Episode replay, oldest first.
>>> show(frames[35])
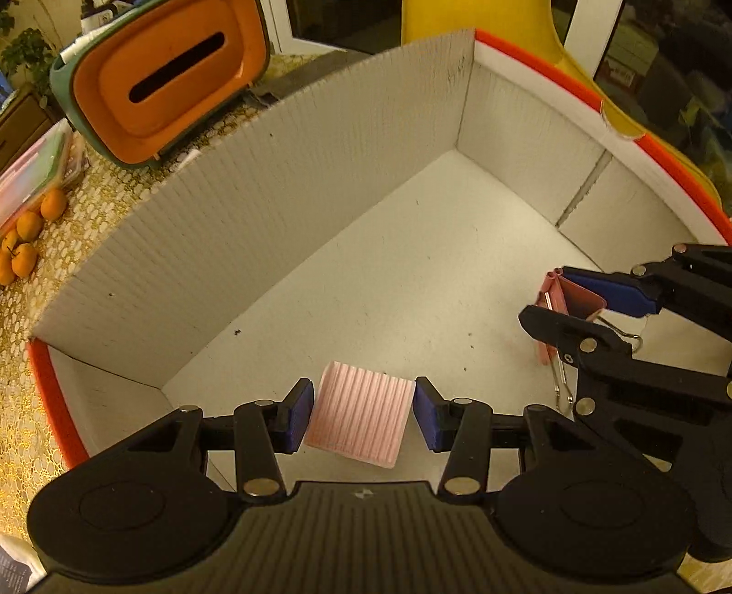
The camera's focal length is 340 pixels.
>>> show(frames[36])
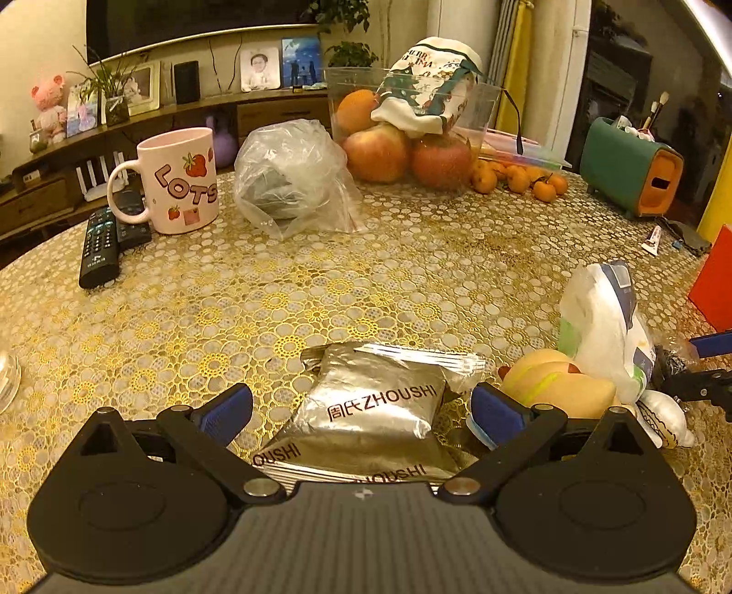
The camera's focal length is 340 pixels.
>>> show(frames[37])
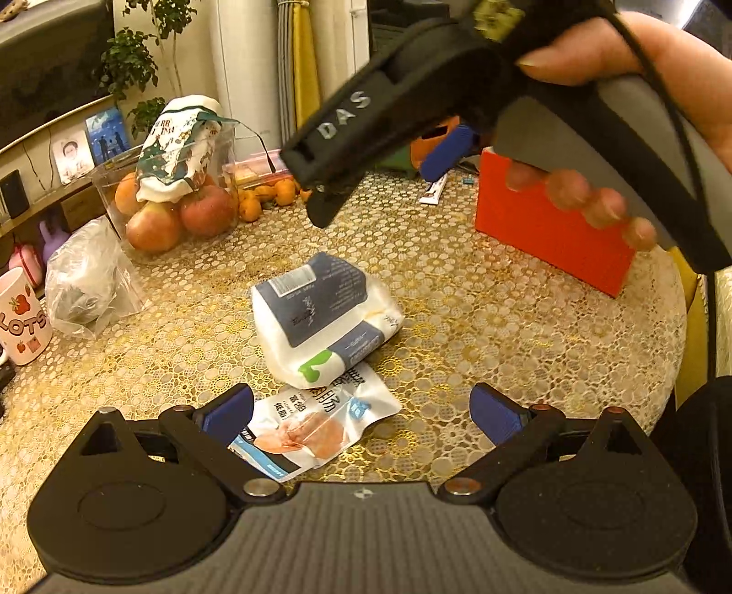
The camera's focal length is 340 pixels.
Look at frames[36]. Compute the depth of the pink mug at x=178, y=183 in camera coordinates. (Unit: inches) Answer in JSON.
{"answer_in": 10.9}
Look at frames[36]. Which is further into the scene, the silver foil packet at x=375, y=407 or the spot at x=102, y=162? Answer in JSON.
{"answer": "spot at x=102, y=162"}
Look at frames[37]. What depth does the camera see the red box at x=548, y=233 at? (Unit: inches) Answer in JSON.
{"answer_in": 13.6}
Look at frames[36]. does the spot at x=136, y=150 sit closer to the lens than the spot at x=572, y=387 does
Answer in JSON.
{"answer": false}
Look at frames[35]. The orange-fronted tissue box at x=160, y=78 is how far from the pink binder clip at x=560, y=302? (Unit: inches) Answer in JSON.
{"answer_in": 12.8}
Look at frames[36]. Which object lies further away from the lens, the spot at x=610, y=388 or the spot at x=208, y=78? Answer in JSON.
{"answer": "spot at x=208, y=78"}
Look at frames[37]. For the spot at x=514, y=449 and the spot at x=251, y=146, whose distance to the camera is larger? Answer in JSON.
{"answer": "spot at x=251, y=146"}
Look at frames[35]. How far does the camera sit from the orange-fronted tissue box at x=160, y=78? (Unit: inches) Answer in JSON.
{"answer_in": 7.8}
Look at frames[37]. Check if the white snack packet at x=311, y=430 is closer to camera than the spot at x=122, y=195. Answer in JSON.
{"answer": true}
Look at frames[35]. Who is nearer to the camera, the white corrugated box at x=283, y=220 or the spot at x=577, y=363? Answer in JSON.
{"answer": "spot at x=577, y=363"}
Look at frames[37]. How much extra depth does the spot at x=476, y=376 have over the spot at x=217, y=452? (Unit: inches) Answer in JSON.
{"answer_in": 6.9}
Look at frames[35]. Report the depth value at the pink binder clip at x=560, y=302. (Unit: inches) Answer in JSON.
{"answer_in": 5.6}
